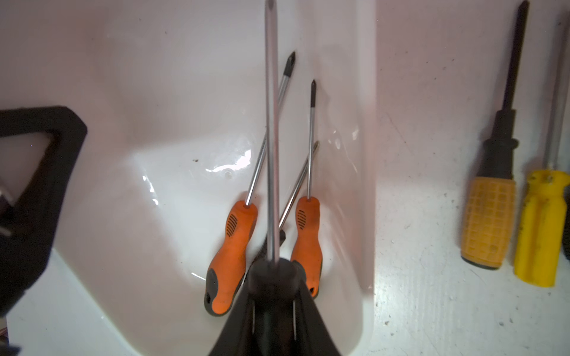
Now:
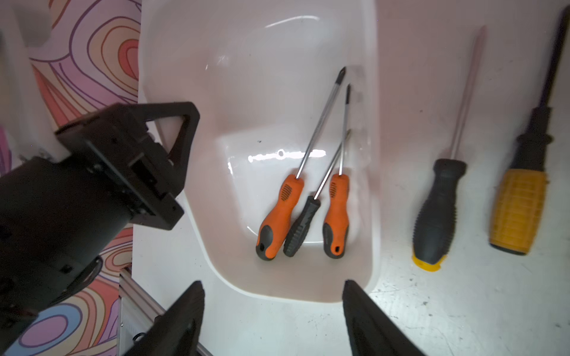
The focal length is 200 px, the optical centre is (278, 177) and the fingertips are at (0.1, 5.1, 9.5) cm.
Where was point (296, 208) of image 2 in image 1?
[252, 243]
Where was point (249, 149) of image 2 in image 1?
[182, 171]
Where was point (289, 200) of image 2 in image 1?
[235, 236]
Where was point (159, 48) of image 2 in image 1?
out of view
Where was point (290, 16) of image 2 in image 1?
out of view
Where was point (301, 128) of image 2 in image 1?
[251, 137]
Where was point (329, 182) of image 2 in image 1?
[294, 209]
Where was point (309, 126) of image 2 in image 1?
[260, 134]
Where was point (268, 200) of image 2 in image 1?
[216, 234]
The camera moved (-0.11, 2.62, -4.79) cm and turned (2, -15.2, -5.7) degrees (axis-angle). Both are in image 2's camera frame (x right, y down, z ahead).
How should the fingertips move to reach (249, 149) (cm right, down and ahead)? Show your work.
In image 1: (182, 171)
Lens distortion: small, but non-square pixels can throw off triangulation
Depth by eye ≈ 23.1 cm
Right of the camera ≈ -3.3 cm
Down from the camera ≈ -3.0 cm
Offset = (right, down, depth) - fingertips = (-3.3, -3.0, 23.1) - (0.1, 5.1, 9.5) = (-3.4, -8.1, 13.6) cm
Between the fingers? no
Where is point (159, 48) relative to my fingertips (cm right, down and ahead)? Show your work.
In image 1: out of view, so can't triangulate
Depth by eye ≈ 15.9 cm
Right of the camera ≈ -9.5 cm
Down from the camera ≈ -9.6 cm
Offset = (right, down, depth) - fingertips = (-9.5, -9.6, 15.9) - (0.1, 5.1, 9.5) = (-9.6, -14.7, 6.4) cm
Between the fingers? no
